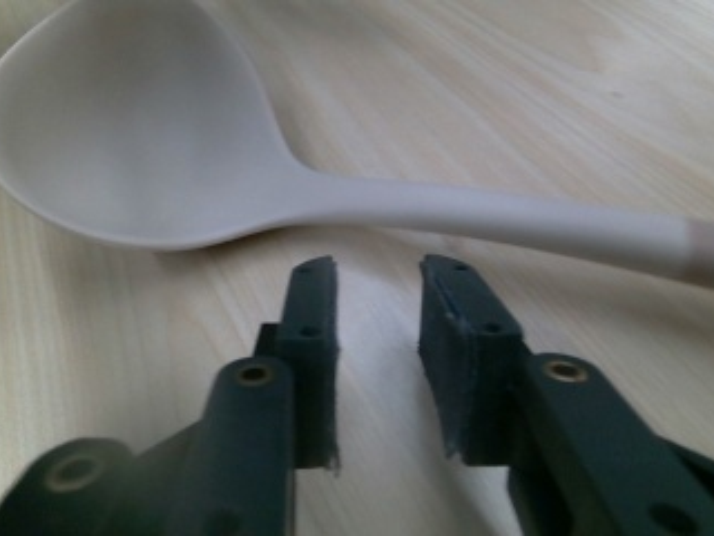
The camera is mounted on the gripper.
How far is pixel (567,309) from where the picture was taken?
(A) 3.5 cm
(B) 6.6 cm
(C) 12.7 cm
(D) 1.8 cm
C

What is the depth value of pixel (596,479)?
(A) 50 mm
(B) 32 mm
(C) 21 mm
A

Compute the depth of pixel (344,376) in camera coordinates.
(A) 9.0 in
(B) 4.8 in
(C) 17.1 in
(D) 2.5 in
B

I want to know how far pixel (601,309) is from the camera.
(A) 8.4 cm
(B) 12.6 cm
B

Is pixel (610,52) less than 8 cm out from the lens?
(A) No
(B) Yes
A

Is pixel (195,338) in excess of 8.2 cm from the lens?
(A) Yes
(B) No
A

